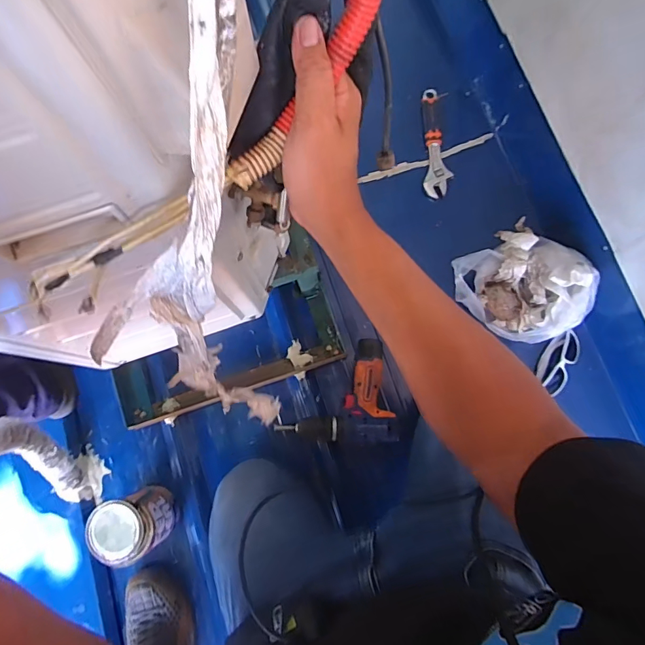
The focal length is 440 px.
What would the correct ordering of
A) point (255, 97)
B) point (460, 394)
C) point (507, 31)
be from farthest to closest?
1. point (507, 31)
2. point (460, 394)
3. point (255, 97)

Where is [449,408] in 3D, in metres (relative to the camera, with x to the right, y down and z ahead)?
(0.105, 0.071, 0.363)

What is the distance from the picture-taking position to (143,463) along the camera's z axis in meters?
0.895

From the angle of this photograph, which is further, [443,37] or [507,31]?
[443,37]

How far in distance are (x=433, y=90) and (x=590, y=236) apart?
0.464m

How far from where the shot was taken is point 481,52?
946 millimetres

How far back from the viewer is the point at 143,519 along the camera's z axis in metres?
0.738

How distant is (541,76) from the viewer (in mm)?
813

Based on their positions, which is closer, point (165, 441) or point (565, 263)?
point (565, 263)

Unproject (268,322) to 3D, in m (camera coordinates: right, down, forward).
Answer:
(-0.115, 0.001, 0.932)

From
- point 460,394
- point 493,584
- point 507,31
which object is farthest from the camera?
point 507,31

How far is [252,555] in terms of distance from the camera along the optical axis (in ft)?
2.223

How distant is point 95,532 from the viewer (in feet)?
2.365

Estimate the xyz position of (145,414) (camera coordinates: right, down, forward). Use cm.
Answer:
(-35.6, 18.5, 88.2)

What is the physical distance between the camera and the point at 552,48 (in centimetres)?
76.5

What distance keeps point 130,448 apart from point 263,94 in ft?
2.630

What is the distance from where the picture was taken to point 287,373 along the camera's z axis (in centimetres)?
93.7

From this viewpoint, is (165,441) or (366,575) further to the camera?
(165,441)

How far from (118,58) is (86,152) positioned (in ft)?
0.197

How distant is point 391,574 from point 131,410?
1.937 ft

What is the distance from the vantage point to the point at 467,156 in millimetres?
976

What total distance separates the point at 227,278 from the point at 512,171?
0.721 meters

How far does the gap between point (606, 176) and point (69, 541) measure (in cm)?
117.5
